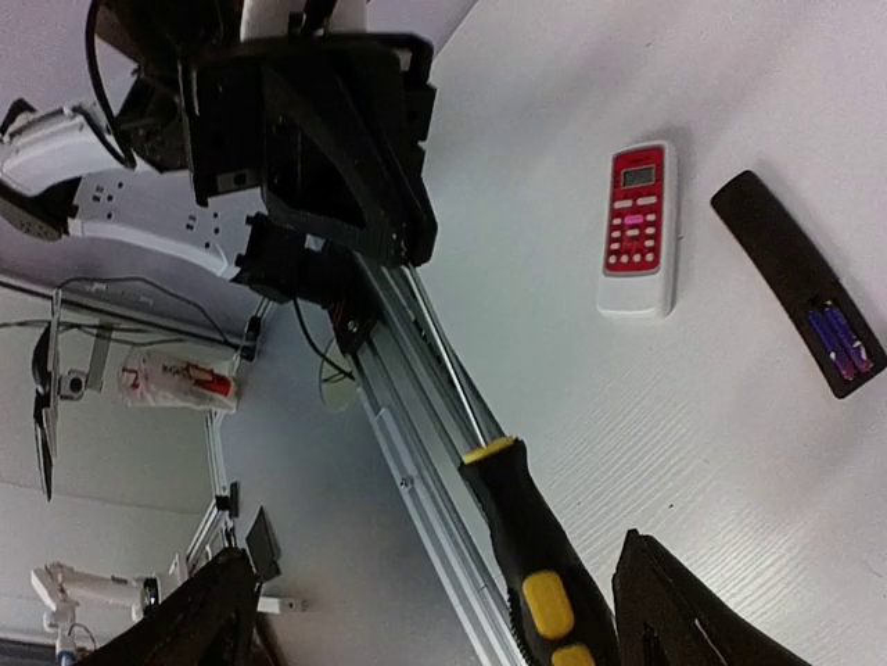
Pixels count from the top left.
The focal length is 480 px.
Would at least one of these be false in the camera view: 'the remote at (635,287) is left of the gripper', 'the gripper is right of the remote at (635,287)'?
Yes.
If the picture were mirrored top-to-bottom, would the remote at (635,287) then sit nearer the bottom edge than the screwdriver at (561,618)?
Yes.
With pixel x growing to the right, is the remote at (635,287)'s x-coordinate smaller or larger than the gripper's in the camera image?
Larger.
Is it false that the remote at (635,287) is closer to the camera than the screwdriver at (561,618)?
Yes.
For an observer way out past the screwdriver at (561,618) and the remote at (635,287), facing the camera, which would be the background object, the remote at (635,287) or the screwdriver at (561,618)?
The screwdriver.
